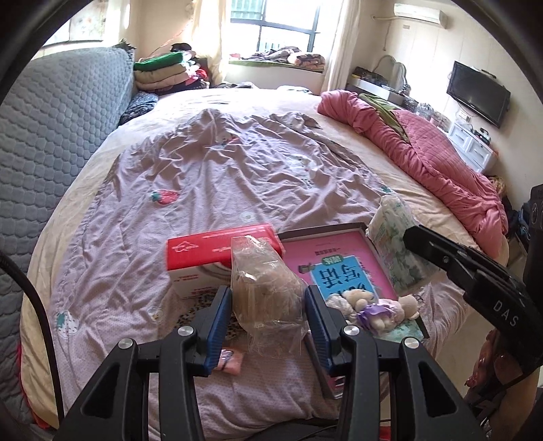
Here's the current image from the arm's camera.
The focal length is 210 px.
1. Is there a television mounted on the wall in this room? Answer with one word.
Yes
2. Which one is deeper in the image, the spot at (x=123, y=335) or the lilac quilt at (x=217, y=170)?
the lilac quilt at (x=217, y=170)
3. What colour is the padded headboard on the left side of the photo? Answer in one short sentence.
The headboard is grey.
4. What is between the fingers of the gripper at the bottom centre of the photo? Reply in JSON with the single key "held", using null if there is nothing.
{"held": "crumpled whitish item"}
